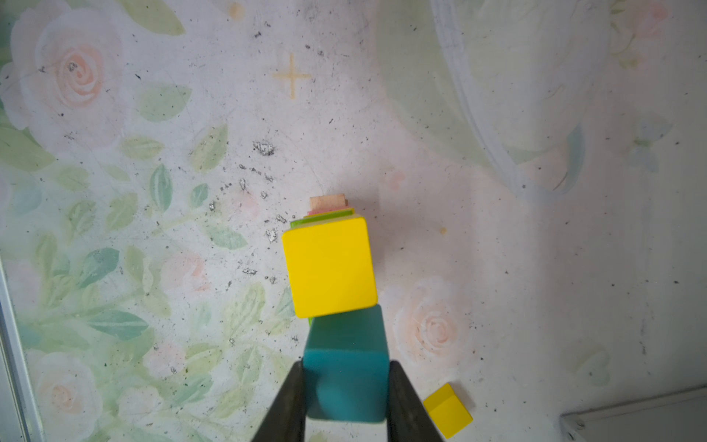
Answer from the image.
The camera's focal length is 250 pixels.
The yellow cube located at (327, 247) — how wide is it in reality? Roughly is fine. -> I'd say 29 millimetres.
